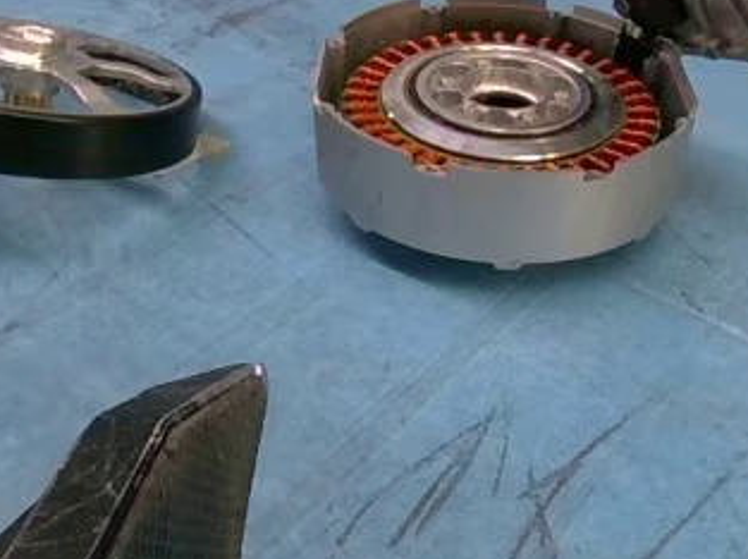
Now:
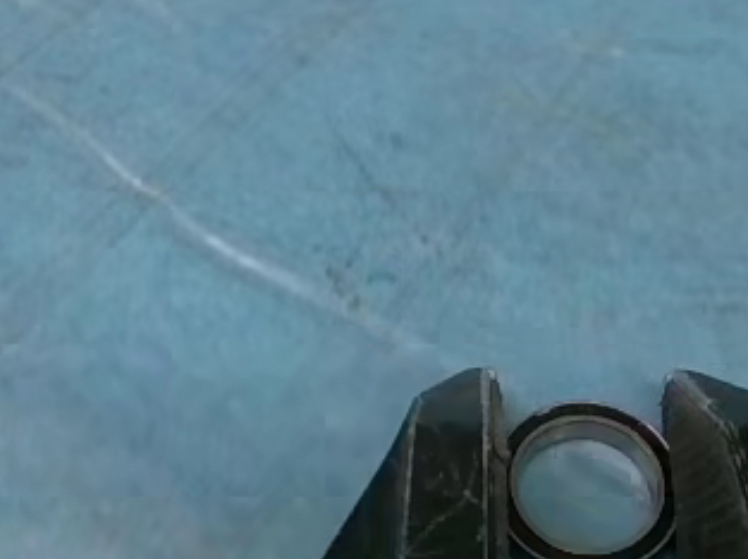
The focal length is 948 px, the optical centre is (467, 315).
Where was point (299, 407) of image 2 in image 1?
[678, 347]
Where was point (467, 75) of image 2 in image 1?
[737, 204]
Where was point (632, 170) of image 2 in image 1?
out of view
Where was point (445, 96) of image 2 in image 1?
[726, 213]
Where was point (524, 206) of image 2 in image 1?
out of view
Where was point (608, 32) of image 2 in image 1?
out of view
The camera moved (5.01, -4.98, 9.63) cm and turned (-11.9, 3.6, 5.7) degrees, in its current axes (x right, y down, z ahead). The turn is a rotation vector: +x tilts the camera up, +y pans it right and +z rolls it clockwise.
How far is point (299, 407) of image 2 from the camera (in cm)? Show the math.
In image 1: (678, 347)
Lens distortion: small
Without the rotation = (678, 347) rotated by (11.9, -3.6, -5.7) degrees = (611, 131)
Disparity in x = 611 - 299 = 312 px
Pixels from centre = 611 - 467 = 144 px
Depth = (focal length · move right - pixels from centre · move ahead) / disparity = (948 · 5.01 - 144 · 9.63) / 312 = (4749.48 - 1386.72) / 312 = 3362.76 / 312 = 10.8 cm
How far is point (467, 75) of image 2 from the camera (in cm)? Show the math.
In image 1: (737, 204)
Lens distortion: small
Without the rotation = (737, 204) rotated by (11.9, -3.6, -5.7) degrees = (663, -25)
Disparity in x = 663 - 467 = 196 px
Pixels from centre = 663 - 467 = 196 px
Depth = (focal length · move right - pixels from centre · move ahead) / disparity = (948 · 5.01 - 196 · 9.63) / 196 = (4749.48 - 1887.48) / 196 = 2862 / 196 = 14.6 cm
